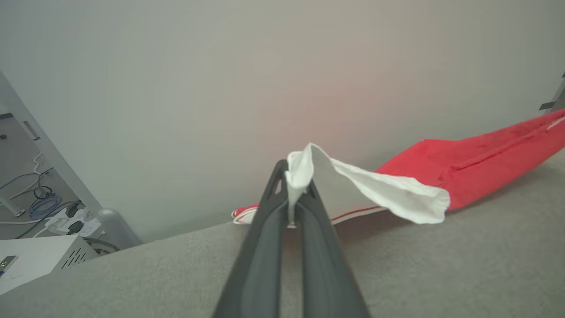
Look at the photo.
The estimated distance from the garment near (477, 163) to point (224, 32) is 37.0 centimetres.
Point (512, 294) is at a depth of 14.8 centimetres.
The difference in camera distance, point (98, 48) minus the garment near (477, 163), is 4.4 centimetres.
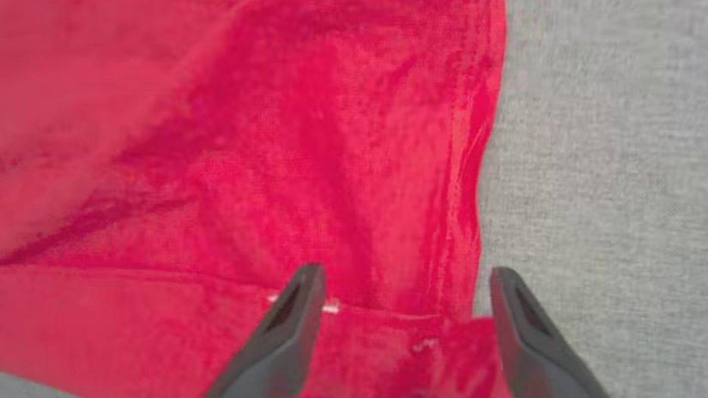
The estimated distance from the rumpled red hem near (391, 393) to point (187, 84) is 14.0 centimetres.
The garment near (228, 101) is at a depth of 17.4 centimetres.
The difference in camera distance, point (84, 165) minus the rumpled red hem near (391, 393), is 5.1 centimetres.
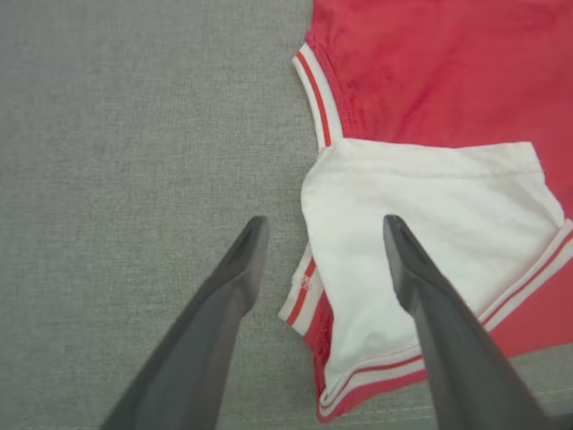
The estimated distance from the folded white sleeve near (439, 203) to point (359, 112) is 7.1 centimetres.
The folded white sleeve near (439, 203) is at a depth of 14.9 centimetres.
The difference in camera distance, point (206, 45) minus point (253, 362), is 3.9 centimetres.
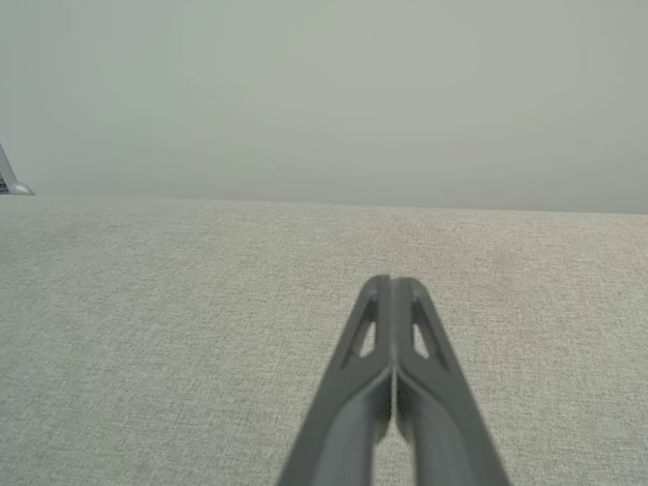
The estimated distance from point (527, 91) to point (198, 106) is 42.3 centimetres.
Point (112, 391) is at a depth of 29.0 centimetres.
The difference in camera distance, point (198, 106) minus point (389, 1), is 14.2 centimetres.
